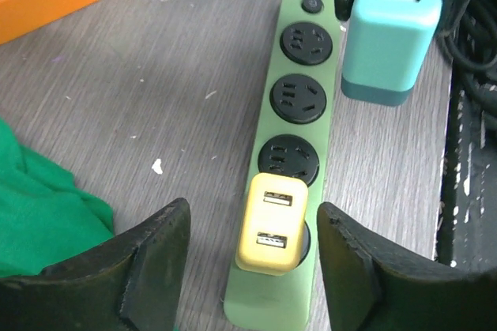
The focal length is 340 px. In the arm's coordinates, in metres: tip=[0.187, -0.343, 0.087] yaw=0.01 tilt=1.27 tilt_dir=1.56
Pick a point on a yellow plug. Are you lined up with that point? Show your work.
Yellow plug: at (273, 223)
Where the gripper would land if it went straight down: (252, 207)
Gap right in the image ~ 0.008 m
Gap up in the image ~ -0.008 m
Image right, in the arm's axes = (cos(yaw), sin(yaw)) = (cos(0.01), sin(0.01)) = (1.000, 0.010)
Image up, in the arm's axes = (-sin(yaw), cos(yaw)) = (-0.010, 1.000)
Move = gap right * image right + gap up * image up = 0.008 * (1.000, 0.010) + (-0.008) * (-0.010, 1.000) = (0.008, -0.008) m
Target = tip + move = (0.187, -0.343) + (0.008, -0.008) = (0.195, -0.351) m
Distance to move = sqrt(0.008**2 + (-0.008)**2) = 0.011 m
Lined up (within 0.02 m)? 0.011 < 0.02, so yes
